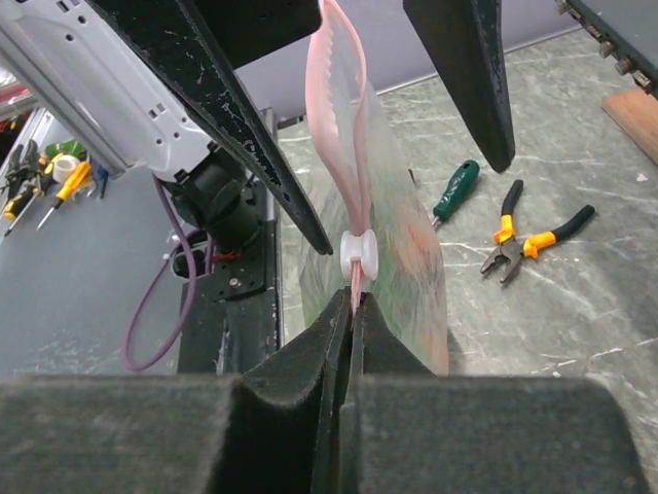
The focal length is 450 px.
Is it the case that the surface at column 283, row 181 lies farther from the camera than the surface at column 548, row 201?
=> Nope.
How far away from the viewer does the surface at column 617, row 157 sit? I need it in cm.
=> Approximately 49.3cm.
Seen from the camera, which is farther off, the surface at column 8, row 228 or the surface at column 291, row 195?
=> The surface at column 8, row 228.
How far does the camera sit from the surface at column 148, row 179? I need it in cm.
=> Approximately 78.9cm.
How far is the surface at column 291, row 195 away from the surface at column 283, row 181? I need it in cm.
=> Approximately 0.5cm.
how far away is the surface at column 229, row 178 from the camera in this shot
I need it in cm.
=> Approximately 52.2cm.
